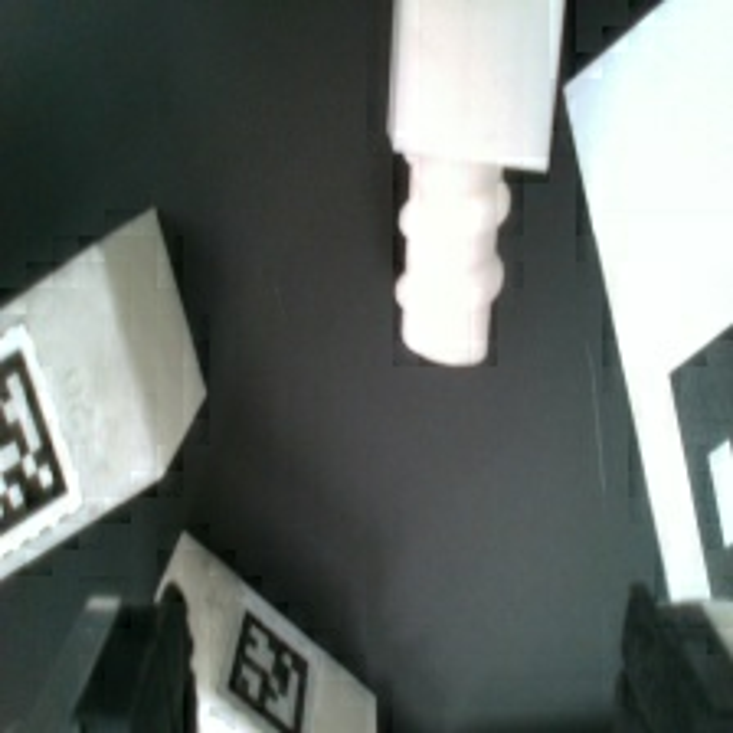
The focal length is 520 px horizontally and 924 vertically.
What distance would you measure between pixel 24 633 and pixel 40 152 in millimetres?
80

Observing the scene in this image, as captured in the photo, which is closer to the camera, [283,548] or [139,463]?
[139,463]

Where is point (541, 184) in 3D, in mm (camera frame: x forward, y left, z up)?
(133, -44, 25)

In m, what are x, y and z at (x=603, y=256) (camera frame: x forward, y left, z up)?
(0.136, -0.061, 0.015)

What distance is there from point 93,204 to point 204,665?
72 mm

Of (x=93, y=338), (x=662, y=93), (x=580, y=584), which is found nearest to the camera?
(x=93, y=338)

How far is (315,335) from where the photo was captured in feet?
0.457

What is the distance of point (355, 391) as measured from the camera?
0.142 metres

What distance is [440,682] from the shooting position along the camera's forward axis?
6.18 inches

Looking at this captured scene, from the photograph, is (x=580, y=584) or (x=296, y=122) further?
(x=580, y=584)

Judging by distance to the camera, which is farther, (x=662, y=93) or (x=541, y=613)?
(x=541, y=613)

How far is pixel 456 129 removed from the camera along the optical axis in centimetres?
10.1

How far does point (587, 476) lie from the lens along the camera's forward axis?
0.146 metres

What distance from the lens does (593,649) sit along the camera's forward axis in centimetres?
15.5

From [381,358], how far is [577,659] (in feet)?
0.261

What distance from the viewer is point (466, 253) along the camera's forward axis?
0.110m

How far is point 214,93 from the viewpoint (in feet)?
0.423

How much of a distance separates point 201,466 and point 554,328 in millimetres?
99

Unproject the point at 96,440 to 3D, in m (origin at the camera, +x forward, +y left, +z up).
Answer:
(0.110, 0.058, -0.009)

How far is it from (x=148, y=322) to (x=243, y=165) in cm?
3.2

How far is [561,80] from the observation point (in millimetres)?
129

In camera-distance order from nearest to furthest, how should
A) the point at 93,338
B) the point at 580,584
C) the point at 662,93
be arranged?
the point at 93,338, the point at 662,93, the point at 580,584

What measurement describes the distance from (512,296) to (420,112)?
0.161ft
